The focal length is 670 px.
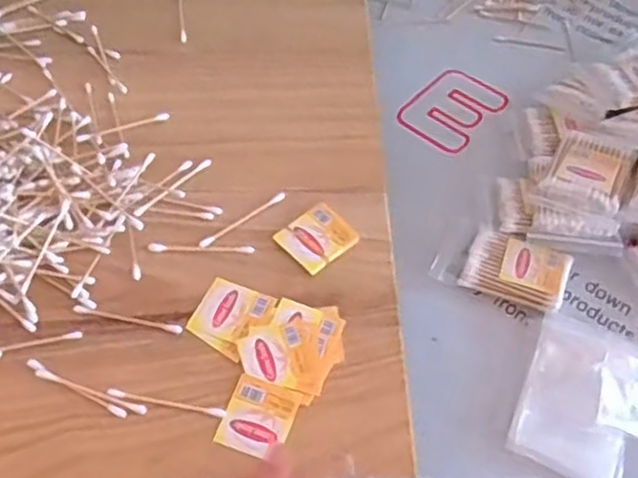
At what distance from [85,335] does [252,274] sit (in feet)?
0.364

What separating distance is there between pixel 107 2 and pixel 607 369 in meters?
0.514

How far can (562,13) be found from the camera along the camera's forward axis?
67.1 cm

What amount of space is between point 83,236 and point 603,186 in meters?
0.371

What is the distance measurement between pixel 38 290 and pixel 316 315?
18.0cm

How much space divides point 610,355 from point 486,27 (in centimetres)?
36.8

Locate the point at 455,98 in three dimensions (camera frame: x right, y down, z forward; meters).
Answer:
(0.125, -0.128, 0.612)

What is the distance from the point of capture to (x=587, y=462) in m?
0.425

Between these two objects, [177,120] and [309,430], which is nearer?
[309,430]

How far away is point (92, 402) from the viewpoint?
15.49 inches

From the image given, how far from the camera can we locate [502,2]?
26.98 inches

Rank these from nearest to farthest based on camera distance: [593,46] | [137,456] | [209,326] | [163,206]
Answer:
[137,456] < [209,326] < [163,206] < [593,46]

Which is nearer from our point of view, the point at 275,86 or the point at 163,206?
the point at 163,206

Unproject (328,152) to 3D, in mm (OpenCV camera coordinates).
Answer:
(7, -66, 507)

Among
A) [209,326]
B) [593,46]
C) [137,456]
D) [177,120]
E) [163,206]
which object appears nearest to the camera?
[137,456]

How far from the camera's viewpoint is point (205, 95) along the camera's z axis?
0.537 m

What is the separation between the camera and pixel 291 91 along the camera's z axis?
54.1 centimetres

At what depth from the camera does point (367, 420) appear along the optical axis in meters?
0.391

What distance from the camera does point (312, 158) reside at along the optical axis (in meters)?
0.503

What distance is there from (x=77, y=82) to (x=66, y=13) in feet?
0.283

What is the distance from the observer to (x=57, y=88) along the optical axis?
53.4cm

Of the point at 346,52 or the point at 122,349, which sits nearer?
the point at 122,349

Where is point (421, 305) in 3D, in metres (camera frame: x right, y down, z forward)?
(0.075, 0.049, 0.491)
